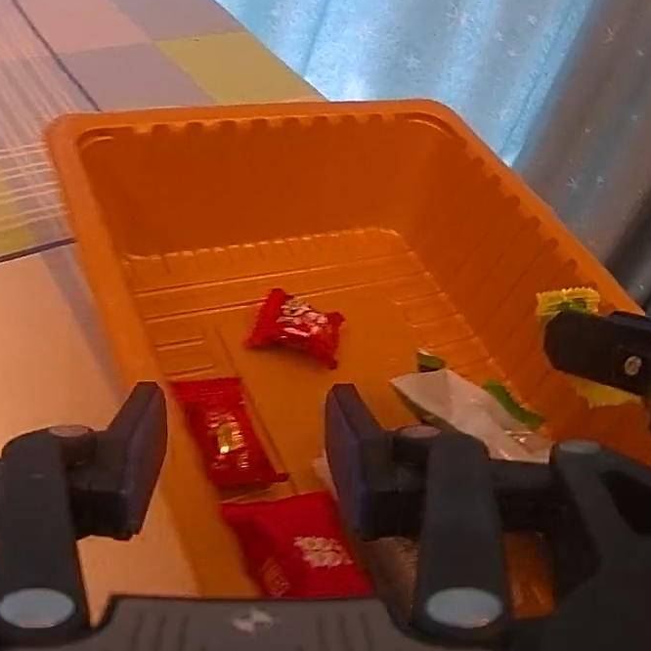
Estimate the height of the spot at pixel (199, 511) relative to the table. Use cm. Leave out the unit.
6.5
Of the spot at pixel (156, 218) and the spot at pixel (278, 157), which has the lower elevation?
spot at pixel (156, 218)
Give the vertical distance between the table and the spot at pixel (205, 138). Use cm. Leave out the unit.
5.8
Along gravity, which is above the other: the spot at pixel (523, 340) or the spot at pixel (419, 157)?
spot at pixel (419, 157)
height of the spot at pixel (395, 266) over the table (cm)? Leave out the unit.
0.0
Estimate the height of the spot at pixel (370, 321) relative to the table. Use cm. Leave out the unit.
0.0
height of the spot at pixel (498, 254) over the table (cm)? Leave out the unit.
3.9
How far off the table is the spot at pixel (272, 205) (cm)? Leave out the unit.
2.2
